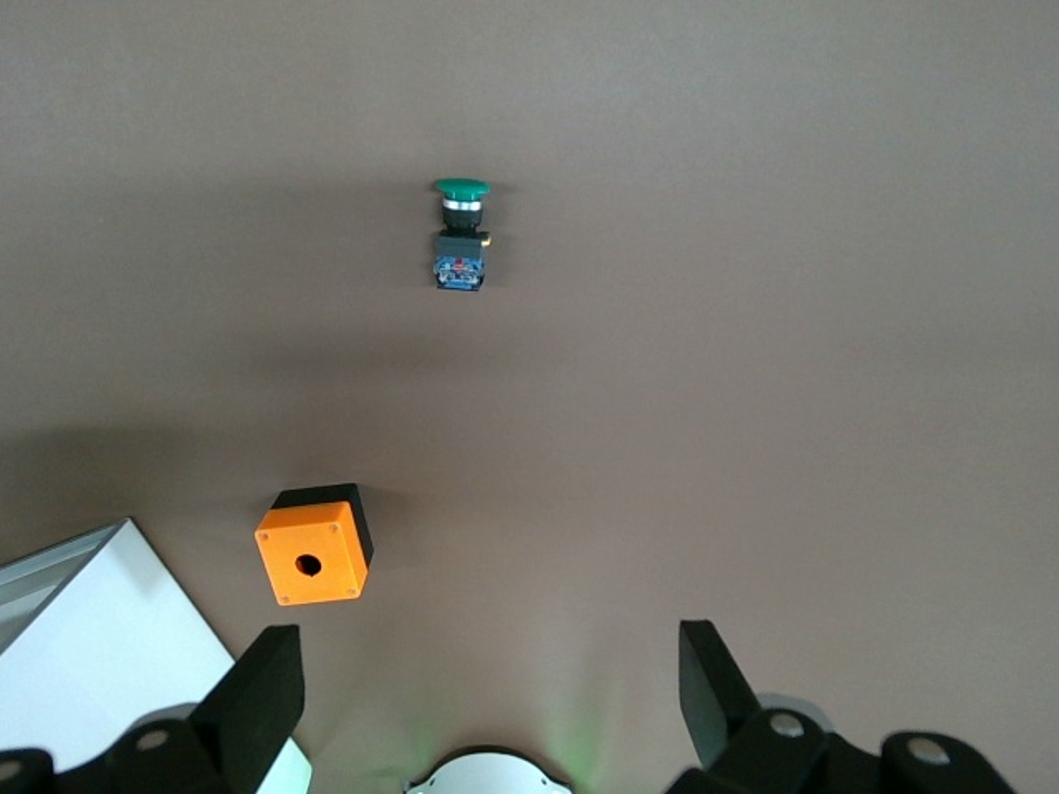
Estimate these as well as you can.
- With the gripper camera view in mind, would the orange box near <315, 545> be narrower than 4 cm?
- No
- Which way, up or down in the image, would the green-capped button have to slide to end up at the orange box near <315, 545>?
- Down
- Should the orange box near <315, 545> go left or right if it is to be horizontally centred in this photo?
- Right
